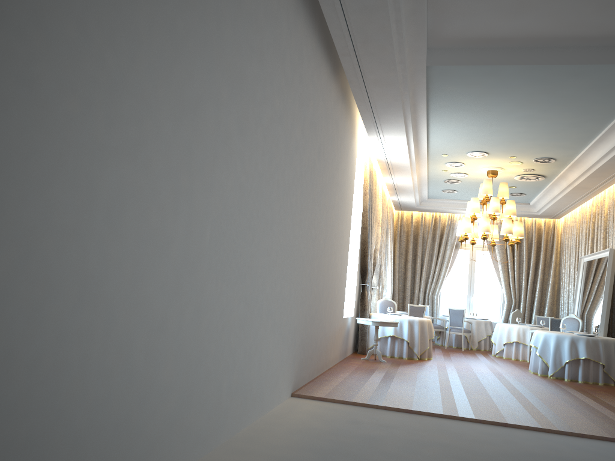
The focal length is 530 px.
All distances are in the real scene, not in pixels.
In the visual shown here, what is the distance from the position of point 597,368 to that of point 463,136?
193 inches

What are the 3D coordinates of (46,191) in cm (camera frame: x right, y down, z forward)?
(-102, -15, 207)

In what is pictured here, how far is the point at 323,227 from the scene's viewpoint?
7.32m

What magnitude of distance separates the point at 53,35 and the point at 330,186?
18.6 feet

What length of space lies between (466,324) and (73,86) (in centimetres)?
1411

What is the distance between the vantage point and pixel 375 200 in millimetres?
11878

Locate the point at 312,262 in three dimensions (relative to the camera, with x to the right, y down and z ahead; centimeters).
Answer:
(6, 41, 676)

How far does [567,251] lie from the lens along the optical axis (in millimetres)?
15383

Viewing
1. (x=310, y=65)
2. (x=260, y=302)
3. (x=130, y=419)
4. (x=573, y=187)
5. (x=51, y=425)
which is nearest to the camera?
(x=51, y=425)

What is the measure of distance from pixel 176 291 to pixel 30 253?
1.24m

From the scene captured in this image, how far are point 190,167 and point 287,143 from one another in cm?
220

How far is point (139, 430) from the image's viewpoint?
2.87 meters

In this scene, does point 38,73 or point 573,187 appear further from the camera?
point 573,187

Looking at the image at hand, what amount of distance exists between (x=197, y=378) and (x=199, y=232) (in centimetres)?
99

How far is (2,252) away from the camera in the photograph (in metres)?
1.88

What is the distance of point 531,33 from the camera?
6526 millimetres

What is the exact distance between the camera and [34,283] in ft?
6.70

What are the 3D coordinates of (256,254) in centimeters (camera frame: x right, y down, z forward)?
(-44, 21, 461)

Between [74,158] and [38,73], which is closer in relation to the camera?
[38,73]

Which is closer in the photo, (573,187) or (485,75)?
(485,75)

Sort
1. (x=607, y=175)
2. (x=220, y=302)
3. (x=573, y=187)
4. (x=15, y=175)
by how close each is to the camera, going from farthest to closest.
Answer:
(x=573, y=187), (x=607, y=175), (x=220, y=302), (x=15, y=175)

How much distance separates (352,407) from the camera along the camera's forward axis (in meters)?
5.85

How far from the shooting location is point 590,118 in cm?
847
